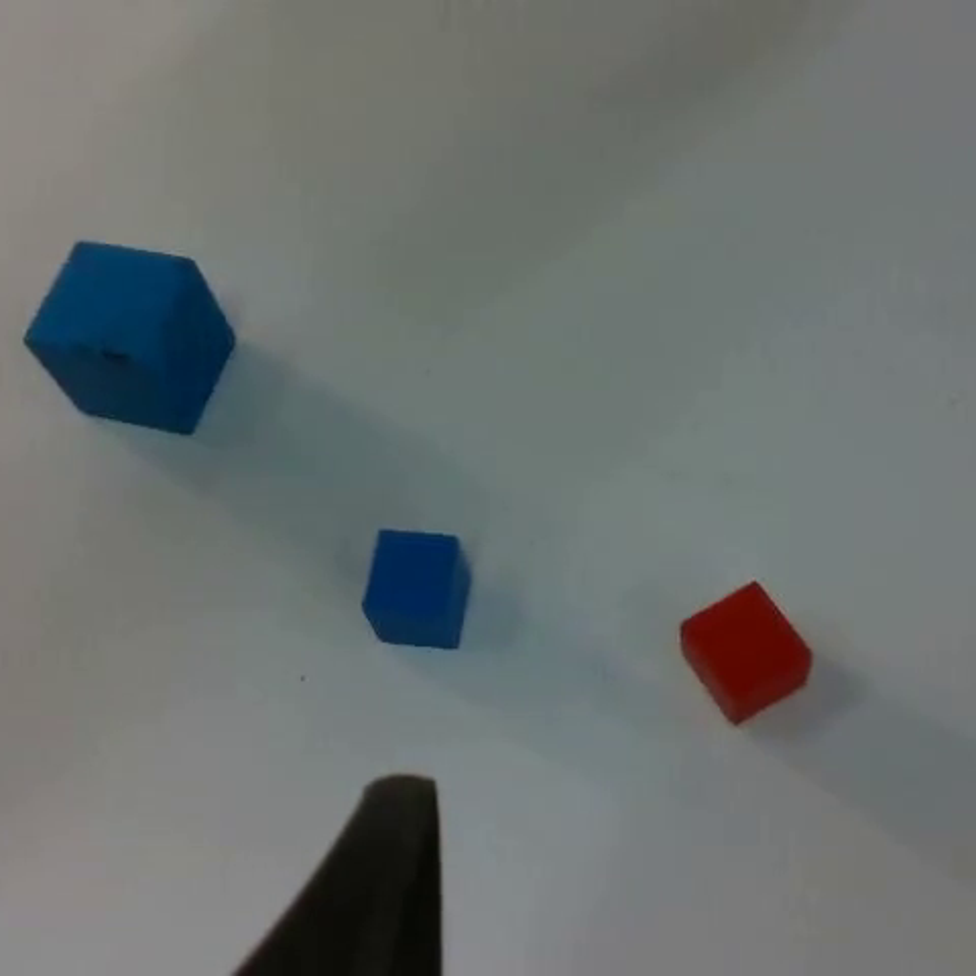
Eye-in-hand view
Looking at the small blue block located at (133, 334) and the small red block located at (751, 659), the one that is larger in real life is the small blue block.
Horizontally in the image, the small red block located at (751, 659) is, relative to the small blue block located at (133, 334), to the right.
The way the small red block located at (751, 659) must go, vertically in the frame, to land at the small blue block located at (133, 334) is up.
